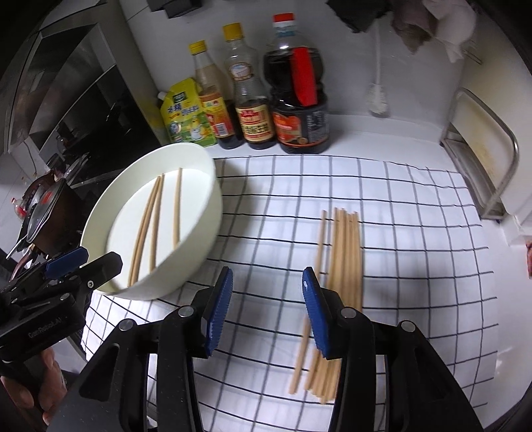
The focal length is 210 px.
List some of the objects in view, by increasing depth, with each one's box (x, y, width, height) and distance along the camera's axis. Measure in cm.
wooden chopstick: [312, 208, 29, 189]; 16.3 cm
wooden chopstick: [316, 209, 31, 194]; 16.4 cm
wooden chopstick: [304, 347, 18, 43]; 16.9 cm
wooden chopstick: [289, 210, 38, 184]; 19.2 cm
white checkered cloth: [82, 155, 416, 277]; 20.8 cm
wooden chopstick: [323, 211, 31, 191]; 21.5 cm
large dark sauce bottle: [264, 14, 66, 140]; 23.1 cm
wooden chopstick: [352, 213, 11, 98]; 24.0 cm
wooden chopstick: [128, 176, 33, 110]; 28.7 cm
wooden chopstick: [173, 167, 10, 82]; 29.1 cm
white brush: [367, 20, 22, 97]; 30.6 cm
glass sauce bottle: [189, 41, 55, 109]; 30.8 cm
glass sauce bottle: [223, 23, 54, 127]; 31.1 cm
yellow seasoning pouch: [161, 78, 56, 69]; 40.7 cm

